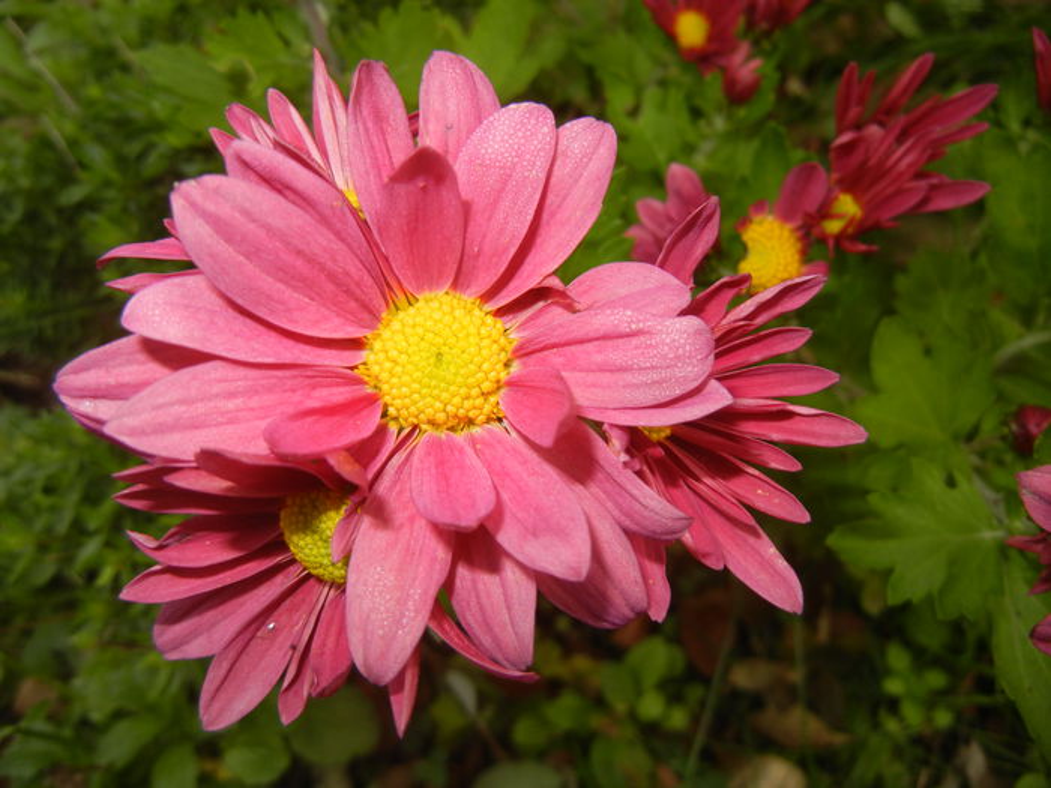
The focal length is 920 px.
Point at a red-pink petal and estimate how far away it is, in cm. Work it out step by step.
Position in the image: (449, 481)
Opposite edges: (422, 436), (476, 524)
Span in the image = sqrt((476 - 422)**2 + (524 - 436)**2) = 103 px
True span ~ 1.0 cm
Distance from the camera = focal length * true span / span in the image = 920 * 1.0 / 103 = 8.9 cm
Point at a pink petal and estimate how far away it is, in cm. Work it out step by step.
Position in the image: (224, 407)
Opposite edges: (107, 431), (359, 380)
Span in the image = sqrt((359 - 107)**2 + (431 - 380)**2) = 257 px
True span ~ 2.4 cm
Distance from the camera = focal length * true span / span in the image = 920 * 2.4 / 257 = 8.6 cm
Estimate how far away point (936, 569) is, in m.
0.131
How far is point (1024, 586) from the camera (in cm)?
13.4
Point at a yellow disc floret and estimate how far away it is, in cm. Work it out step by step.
Position in the image: (439, 363)
Opposite edges: (358, 368), (509, 359)
Span in the image = sqrt((509 - 358)**2 + (368 - 359)**2) = 151 px
True span ~ 1.6 cm
Distance from the camera = focal length * true span / span in the image = 920 * 1.6 / 151 = 9.7 cm
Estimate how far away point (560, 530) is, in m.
0.085
